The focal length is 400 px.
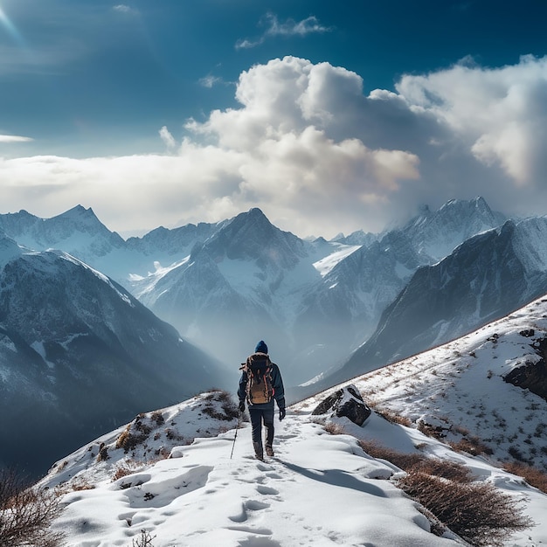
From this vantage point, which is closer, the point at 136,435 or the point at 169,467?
the point at 169,467

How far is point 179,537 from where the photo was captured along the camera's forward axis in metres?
5.75

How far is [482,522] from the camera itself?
7531 mm

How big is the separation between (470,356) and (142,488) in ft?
103

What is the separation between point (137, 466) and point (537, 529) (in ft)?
42.1

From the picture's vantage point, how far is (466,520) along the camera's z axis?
24.8ft

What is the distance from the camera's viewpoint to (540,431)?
25.5 meters

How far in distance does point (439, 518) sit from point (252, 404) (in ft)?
19.8

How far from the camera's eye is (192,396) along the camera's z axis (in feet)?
80.2

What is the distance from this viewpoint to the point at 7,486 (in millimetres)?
6543

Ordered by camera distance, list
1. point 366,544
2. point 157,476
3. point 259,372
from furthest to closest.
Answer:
1. point 259,372
2. point 157,476
3. point 366,544

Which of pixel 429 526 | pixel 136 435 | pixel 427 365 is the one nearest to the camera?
pixel 429 526

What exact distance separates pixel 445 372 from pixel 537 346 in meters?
7.39

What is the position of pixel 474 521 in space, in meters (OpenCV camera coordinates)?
(3.80, 4.68, 7.54)

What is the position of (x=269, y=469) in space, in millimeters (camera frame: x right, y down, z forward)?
(-101, 5042, 10266)

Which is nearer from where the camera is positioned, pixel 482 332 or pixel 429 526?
pixel 429 526

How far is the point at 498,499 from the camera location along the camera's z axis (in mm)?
8383

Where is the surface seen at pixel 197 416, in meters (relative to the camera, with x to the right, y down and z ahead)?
(-3.94, 7.44, 20.81)

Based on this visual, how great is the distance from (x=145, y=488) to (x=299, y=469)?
386cm

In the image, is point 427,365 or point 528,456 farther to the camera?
point 427,365

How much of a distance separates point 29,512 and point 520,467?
78.1ft

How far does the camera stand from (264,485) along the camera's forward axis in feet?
28.4

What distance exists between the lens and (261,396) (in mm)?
12133
